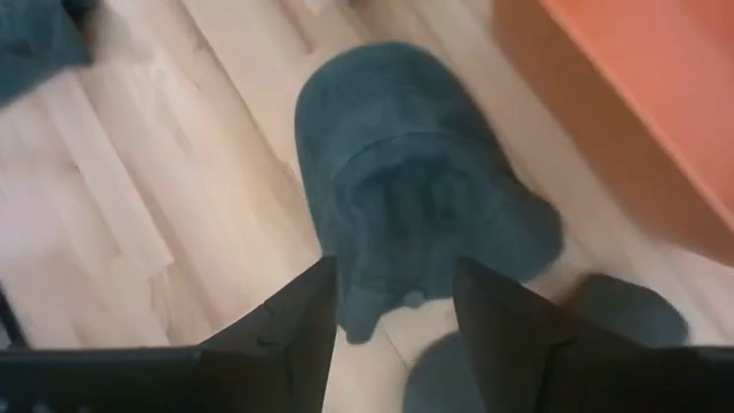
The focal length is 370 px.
### How far does the spot at [639, 69] lie from the point of view of this shot, in inches? Just the number.
10.6

### How far does the spot at [600, 285] lie from the point of view of this shot, in inches? Just the number.
10.3

### How far does the spot at [196, 37] lie from the point of view of this shot, in inches? Just the number.
13.6

### How far does the spot at [140, 179] lie from the point of view of this shot, in inches? Just the number.
14.1

### How far does the spot at [265, 265] lie from the point of view of this shot, in inches? Just the number.
13.0

### How far does the spot at [75, 62] lie from the point of view of this shot, in inches? Just the number.
14.3

